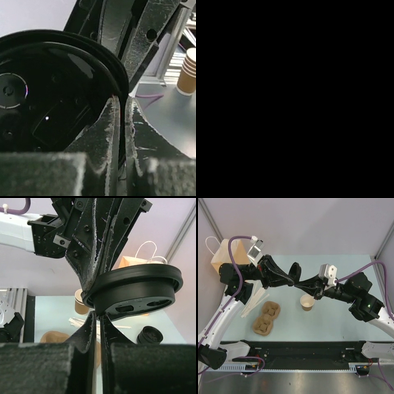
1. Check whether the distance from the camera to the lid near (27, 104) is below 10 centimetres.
no
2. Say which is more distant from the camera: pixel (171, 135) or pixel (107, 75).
pixel (171, 135)
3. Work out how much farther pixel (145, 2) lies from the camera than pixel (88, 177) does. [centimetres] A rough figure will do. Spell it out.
fifteen centimetres
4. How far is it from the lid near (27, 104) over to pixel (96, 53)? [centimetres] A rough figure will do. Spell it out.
five centimetres
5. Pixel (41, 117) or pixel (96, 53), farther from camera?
pixel (41, 117)
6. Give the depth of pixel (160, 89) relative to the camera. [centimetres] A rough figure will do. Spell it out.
ninety-nine centimetres
